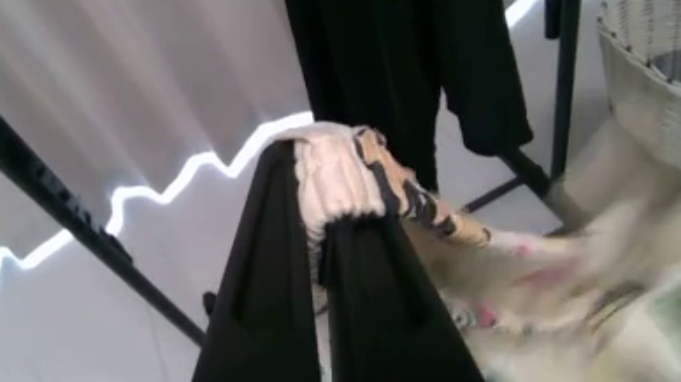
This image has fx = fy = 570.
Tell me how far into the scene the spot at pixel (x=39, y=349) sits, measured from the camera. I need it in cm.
Close to 120.7 centimeters.
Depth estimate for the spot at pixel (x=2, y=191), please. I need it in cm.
Its depth is about 120.4 centimeters.
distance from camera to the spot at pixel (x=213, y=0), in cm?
Somewhere near 113.7 centimeters.
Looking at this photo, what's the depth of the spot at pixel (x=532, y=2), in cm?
About 149.2 centimeters from the camera.
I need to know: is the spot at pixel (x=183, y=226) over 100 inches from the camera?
Nope
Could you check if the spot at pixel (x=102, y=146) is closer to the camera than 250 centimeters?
Yep
